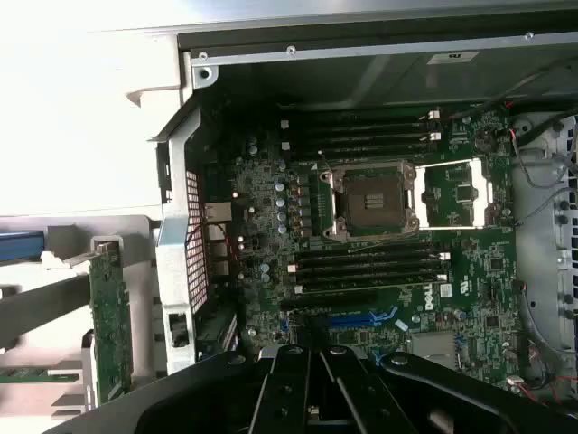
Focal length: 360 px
what is distance of the spot at column 452, row 125 to the camera
A: 352 mm B: 50 mm C: 183 mm D: 95 mm
-> A
What's the as-the-crow-flies distance from the spot at column 95, row 357 to the gpu at column 110, row 317?
A: 35 mm B: 55 mm C: 22 mm
-> A
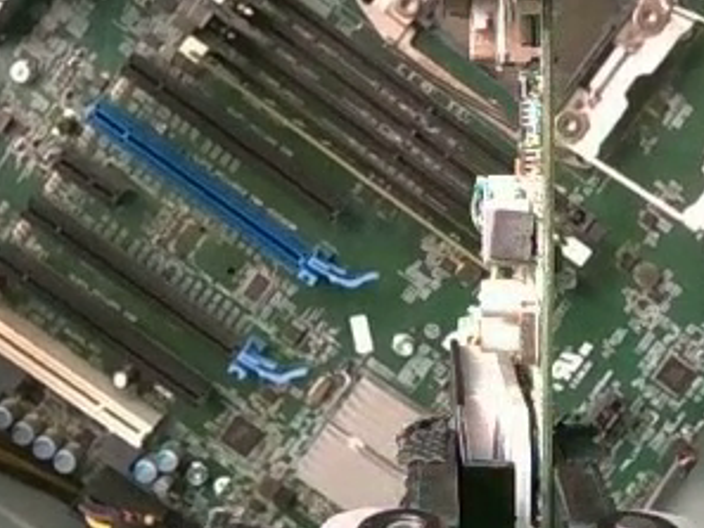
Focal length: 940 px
what is distance of the spot at column 318, row 472 to the camera
A: 117 mm B: 69 mm C: 199 mm D: 339 mm
-> D
What's the as-the-crow-flies distance from the spot at column 155, row 439 to the spot at column 449, row 150?
A: 74 mm B: 148 mm C: 37 mm
-> B
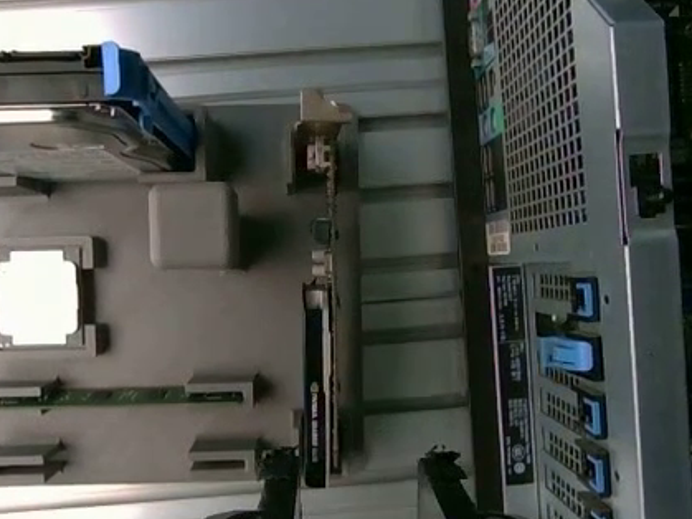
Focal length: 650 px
what is distance of the spot at column 194, row 37 to the camera
A: 365 mm B: 569 mm C: 888 mm D: 234 mm
-> A
What's the as-the-crow-flies distance from the gpu at column 314, row 377 to the spot at column 555, row 357?
A: 59 mm B: 307 mm C: 103 mm D: 177 mm
-> C
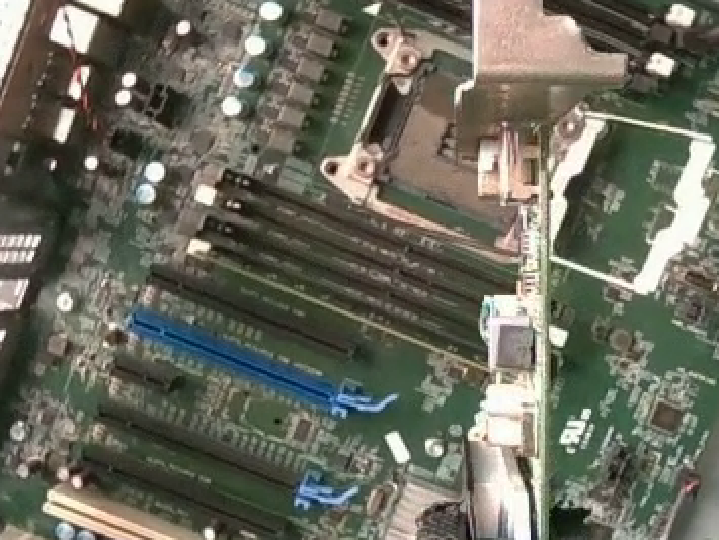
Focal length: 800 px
what is distance of the spot at column 124, row 193 to the camera
A: 575 mm B: 343 mm C: 205 mm D: 964 mm
-> B
What's the as-the-crow-flies distance from the green board at column 665, row 318 to the spot at column 124, row 193?
A: 491 mm B: 1045 mm C: 231 mm
-> C
